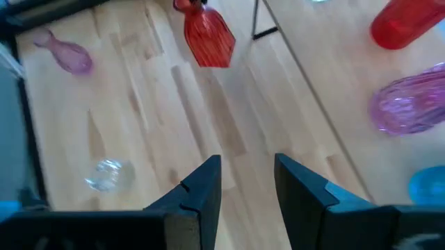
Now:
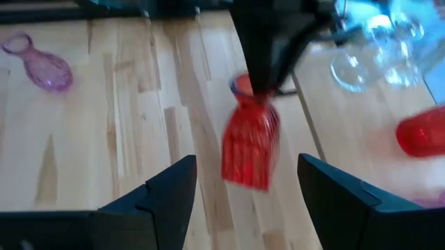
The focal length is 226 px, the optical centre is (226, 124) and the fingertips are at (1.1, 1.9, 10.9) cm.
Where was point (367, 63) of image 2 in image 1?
out of view
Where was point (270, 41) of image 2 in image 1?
out of view
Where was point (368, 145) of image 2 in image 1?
[344, 49]
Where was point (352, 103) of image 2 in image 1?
[324, 14]
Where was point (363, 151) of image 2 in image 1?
[340, 56]
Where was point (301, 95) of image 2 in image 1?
[279, 27]
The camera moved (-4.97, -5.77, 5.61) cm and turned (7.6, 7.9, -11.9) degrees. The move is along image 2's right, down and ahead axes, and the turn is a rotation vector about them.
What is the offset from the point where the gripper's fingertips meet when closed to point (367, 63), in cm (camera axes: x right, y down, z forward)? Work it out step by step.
Same point in image 1: out of view, so can't triangulate
Depth by eye: about 26.4 cm
Right of the camera = (x - centre x) * depth / focal length = (367 - 226) * 26.4 / 226 = 16.5 cm
Down from the camera = (y - centre y) * depth / focal length = (63 - 124) * 26.4 / 226 = -7.1 cm
Offset = (right, down, depth) - fingertips = (16.5, -7.1, 26.4) - (1.1, 1.9, 10.9) = (15.4, -9.0, 15.5) cm
Between the fingers? no
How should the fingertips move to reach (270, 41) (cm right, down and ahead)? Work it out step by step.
Same point in image 1: out of view, so can't triangulate
Depth by eye: about 14.3 cm
Right of the camera = (x - centre x) * depth / focal length = (270 - 226) * 14.3 / 226 = 2.8 cm
Down from the camera = (y - centre y) * depth / focal length = (41 - 124) * 14.3 / 226 = -5.3 cm
Offset = (right, down, depth) - fingertips = (2.8, -5.3, 14.3) - (1.1, 1.9, 10.9) = (1.7, -7.2, 3.4) cm
Between the fingers? no
